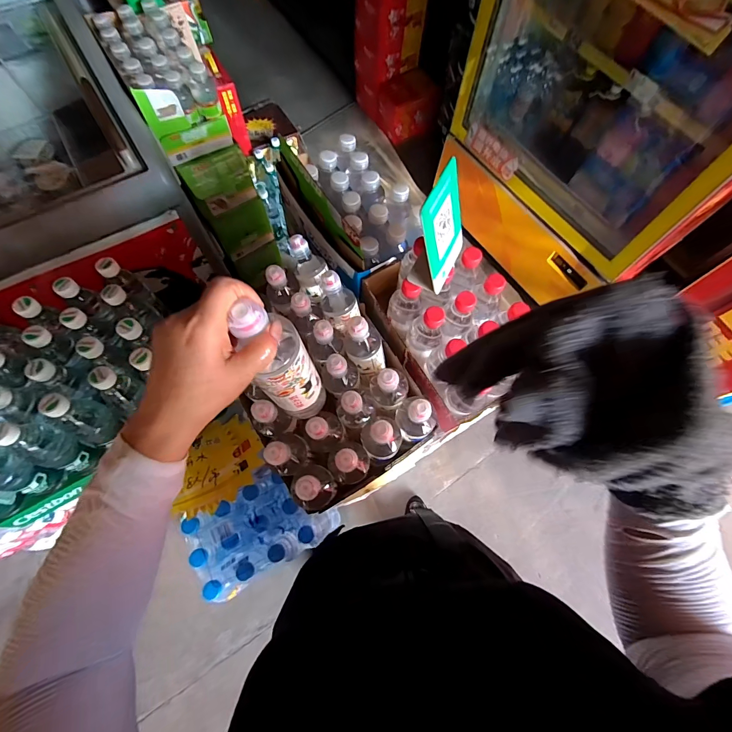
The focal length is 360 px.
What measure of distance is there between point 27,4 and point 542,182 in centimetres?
172.3

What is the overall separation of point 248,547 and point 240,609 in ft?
2.863

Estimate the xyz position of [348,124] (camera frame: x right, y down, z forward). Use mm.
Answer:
(-105, -1452, 2140)

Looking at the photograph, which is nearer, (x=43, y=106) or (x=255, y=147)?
(x=43, y=106)

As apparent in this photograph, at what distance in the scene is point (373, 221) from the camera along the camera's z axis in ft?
2.477

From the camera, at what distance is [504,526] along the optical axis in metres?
1.318

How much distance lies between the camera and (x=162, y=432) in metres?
0.268

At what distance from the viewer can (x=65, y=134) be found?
110.0cm

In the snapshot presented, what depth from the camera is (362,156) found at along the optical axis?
0.805 metres

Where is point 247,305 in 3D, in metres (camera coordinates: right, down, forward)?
(-0.095, -0.049, 0.286)

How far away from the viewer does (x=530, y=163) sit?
1.403 m

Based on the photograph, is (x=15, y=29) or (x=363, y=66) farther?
(x=363, y=66)

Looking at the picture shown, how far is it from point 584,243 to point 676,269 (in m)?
0.956

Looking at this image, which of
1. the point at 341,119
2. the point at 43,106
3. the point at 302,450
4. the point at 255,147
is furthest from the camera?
the point at 341,119

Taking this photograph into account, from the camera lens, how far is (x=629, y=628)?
1.071ft

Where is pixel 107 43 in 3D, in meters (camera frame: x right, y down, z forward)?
(-0.679, -0.847, 0.934)

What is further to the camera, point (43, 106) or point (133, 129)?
point (43, 106)

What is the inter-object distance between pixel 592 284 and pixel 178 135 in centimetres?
146.1

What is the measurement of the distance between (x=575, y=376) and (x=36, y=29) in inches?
68.44

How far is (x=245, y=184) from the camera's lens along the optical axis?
1234 millimetres

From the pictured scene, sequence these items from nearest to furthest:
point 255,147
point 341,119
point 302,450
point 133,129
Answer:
point 302,450 → point 133,129 → point 255,147 → point 341,119

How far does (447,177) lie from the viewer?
47.6cm

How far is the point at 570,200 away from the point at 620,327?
1.380m
